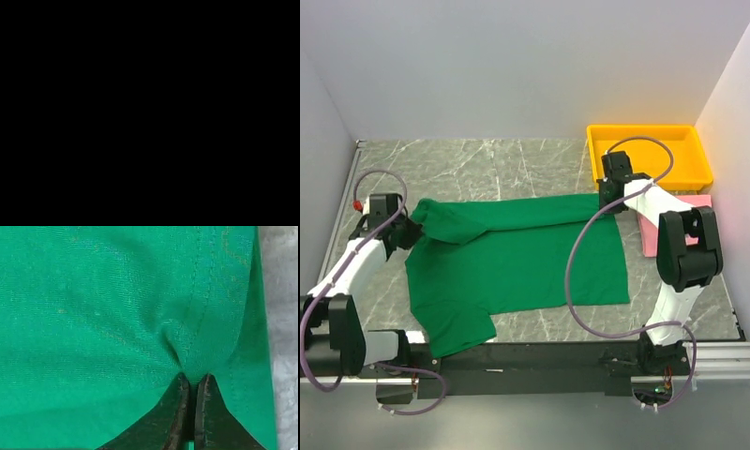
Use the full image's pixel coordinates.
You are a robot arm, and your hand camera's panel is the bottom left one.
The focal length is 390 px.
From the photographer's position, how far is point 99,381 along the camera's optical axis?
0.185m

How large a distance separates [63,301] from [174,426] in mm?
97

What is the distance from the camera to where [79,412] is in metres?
0.196

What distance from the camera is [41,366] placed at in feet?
0.607

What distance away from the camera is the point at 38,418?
197mm

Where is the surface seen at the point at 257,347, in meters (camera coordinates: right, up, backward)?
(0.050, -0.005, -0.176)

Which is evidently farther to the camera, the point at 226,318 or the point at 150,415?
the point at 226,318

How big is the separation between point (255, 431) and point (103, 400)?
0.077 m

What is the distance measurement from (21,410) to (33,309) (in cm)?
5.2

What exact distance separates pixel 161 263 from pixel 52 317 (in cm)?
5.4

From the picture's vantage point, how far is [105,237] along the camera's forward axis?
0.522ft

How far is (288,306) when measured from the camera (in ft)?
0.555

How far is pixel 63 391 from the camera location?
0.189 m

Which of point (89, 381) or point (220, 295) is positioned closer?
point (220, 295)

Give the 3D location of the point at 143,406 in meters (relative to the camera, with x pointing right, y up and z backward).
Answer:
(-0.002, -0.033, -0.189)

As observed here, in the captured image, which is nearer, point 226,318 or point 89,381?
point 226,318

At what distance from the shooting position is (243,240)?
0.151 m
